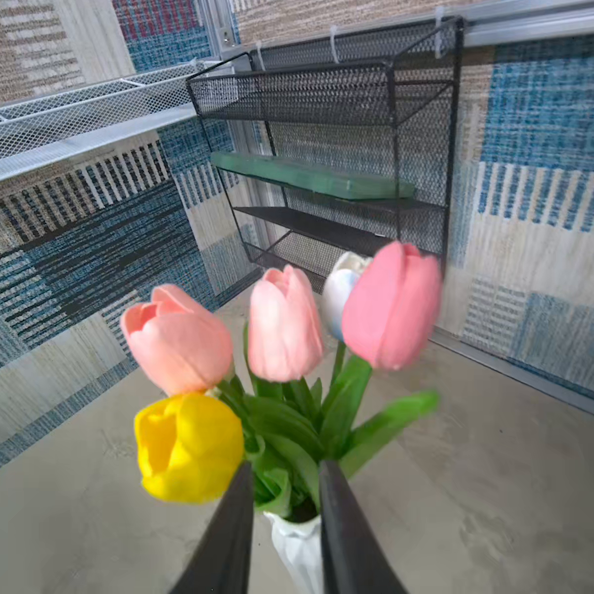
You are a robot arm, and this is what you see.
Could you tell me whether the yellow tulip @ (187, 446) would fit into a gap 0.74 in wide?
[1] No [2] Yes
[1] No
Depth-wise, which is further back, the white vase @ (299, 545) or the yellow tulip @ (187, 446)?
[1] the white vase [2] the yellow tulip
[1] the white vase
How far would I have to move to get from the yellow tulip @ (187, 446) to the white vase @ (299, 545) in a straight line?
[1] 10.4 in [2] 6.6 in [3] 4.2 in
[2] 6.6 in
